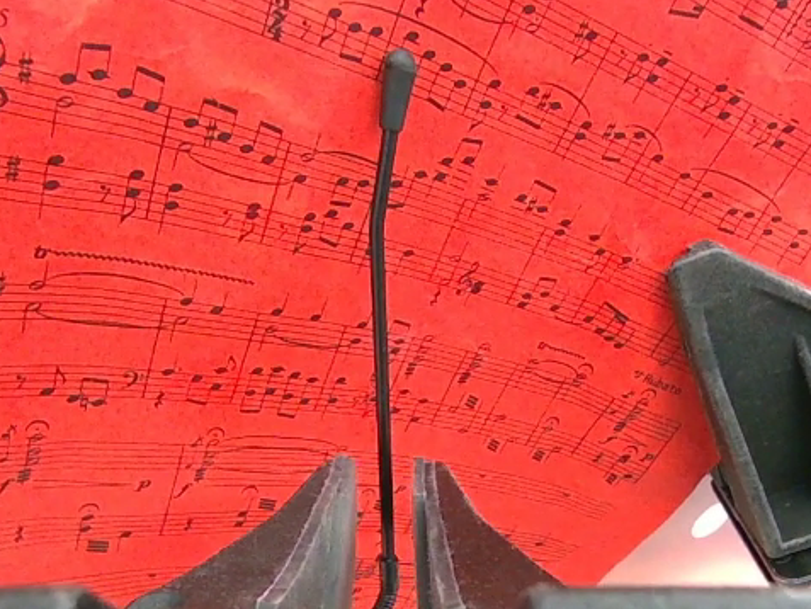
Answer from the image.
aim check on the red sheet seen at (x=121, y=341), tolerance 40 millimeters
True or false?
false
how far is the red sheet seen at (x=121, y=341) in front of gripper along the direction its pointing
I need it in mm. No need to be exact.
13 millimeters
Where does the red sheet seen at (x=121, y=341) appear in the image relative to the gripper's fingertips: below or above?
above
